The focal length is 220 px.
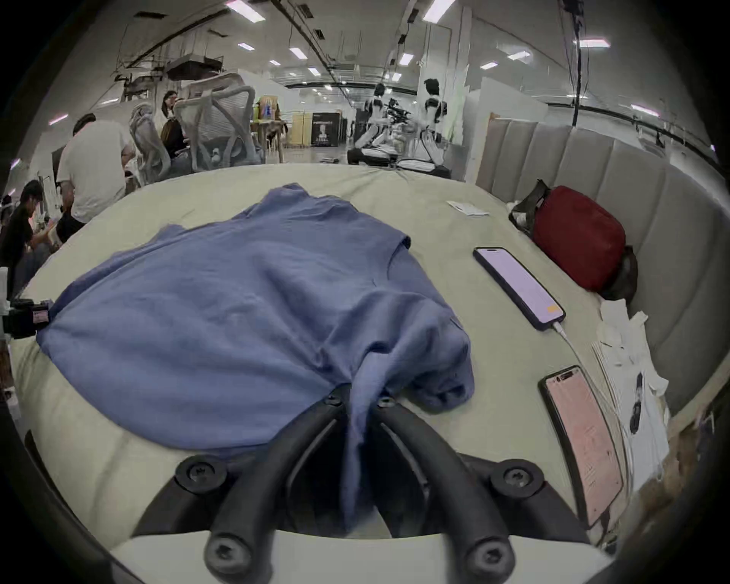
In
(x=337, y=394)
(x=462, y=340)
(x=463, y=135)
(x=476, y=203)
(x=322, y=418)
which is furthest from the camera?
(x=463, y=135)

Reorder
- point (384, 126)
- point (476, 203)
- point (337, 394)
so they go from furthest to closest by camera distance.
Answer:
point (384, 126) > point (476, 203) > point (337, 394)

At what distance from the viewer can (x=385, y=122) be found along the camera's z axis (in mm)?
2689

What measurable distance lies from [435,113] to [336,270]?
2.878 meters

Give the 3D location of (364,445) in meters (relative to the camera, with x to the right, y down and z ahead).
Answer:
(0.000, 0.070, 0.083)

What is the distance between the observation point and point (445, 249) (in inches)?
11.90

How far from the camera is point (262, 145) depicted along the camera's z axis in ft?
4.096

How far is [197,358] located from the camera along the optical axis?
0.109 metres

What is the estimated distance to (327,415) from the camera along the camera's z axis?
79 millimetres

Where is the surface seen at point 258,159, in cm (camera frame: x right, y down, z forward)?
(-75.3, -93.6, 122.6)

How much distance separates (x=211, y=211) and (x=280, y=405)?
1.404 ft

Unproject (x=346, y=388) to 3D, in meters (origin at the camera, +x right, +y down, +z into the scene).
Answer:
(-0.010, 0.050, 0.105)

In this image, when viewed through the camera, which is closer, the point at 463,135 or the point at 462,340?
the point at 462,340

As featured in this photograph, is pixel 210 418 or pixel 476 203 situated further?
pixel 476 203

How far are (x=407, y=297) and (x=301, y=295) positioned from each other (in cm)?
7.6

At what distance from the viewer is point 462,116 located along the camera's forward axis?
240.3 cm

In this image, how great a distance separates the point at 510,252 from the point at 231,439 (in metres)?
0.443

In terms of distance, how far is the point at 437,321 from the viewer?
0.127m

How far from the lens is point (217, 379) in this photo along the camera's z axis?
4.14 inches

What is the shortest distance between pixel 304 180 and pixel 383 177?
26.9 centimetres

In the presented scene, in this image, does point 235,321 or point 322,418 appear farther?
point 235,321

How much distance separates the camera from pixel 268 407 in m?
0.103
